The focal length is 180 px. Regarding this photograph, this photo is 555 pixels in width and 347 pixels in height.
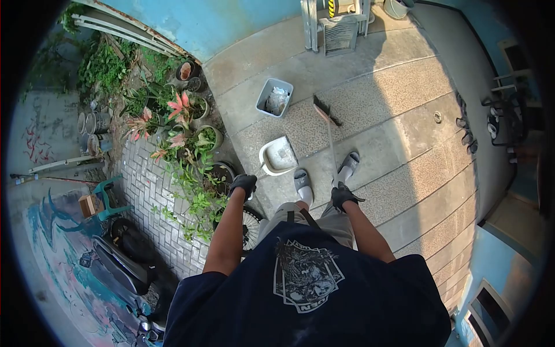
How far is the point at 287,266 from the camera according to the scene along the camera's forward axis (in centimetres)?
32.2

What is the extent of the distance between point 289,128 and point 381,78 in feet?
2.947

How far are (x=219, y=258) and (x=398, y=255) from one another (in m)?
1.822

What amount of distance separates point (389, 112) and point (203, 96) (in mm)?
1662

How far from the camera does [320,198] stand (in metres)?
1.363

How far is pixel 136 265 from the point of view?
51.78 inches

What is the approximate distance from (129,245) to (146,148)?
3.777 ft

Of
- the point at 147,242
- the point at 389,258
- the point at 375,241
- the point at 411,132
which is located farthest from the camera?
the point at 147,242

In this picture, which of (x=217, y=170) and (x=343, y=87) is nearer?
(x=343, y=87)

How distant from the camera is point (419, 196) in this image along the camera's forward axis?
4.035ft

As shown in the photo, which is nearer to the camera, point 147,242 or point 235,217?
point 235,217

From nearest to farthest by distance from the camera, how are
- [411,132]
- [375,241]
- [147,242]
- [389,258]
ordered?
[389,258] < [375,241] < [411,132] < [147,242]

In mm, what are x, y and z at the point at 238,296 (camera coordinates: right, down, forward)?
(-63, 188, 224)

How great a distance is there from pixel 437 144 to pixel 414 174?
394mm

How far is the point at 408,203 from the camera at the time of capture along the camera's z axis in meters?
1.272

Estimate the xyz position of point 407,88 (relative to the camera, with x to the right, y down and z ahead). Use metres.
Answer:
(1.103, -0.754, 1.091)

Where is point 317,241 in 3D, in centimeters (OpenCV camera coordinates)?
(10.1, 17.4, 44.0)

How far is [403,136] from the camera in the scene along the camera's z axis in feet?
3.850

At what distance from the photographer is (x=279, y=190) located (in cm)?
139.4

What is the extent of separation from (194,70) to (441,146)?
2.436m

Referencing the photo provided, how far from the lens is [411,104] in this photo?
1.104 metres

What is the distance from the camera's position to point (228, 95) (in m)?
1.336

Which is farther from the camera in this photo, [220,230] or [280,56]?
[280,56]
